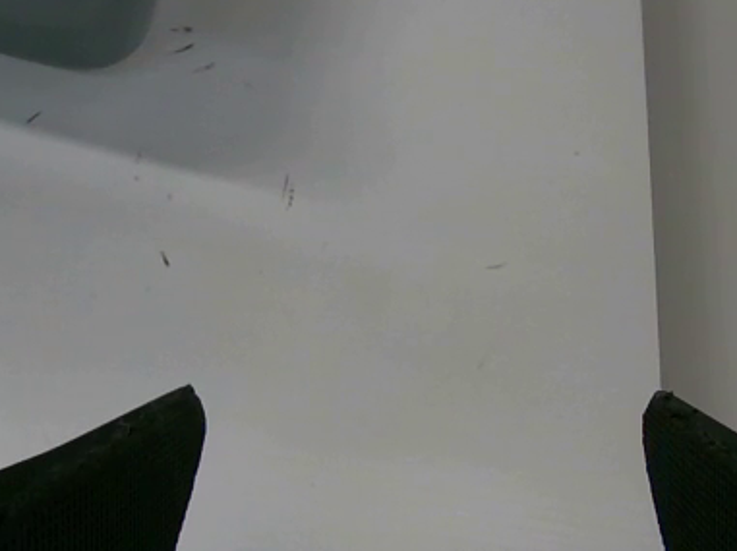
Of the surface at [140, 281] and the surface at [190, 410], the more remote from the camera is the surface at [140, 281].
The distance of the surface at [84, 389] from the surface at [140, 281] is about 2.1 inches.
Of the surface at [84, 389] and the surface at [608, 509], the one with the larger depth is the surface at [608, 509].
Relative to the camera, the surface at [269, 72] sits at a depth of 15.8 inches.
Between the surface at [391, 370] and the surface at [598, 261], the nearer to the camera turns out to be the surface at [391, 370].
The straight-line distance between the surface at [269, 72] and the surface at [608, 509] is 11.4 inches.
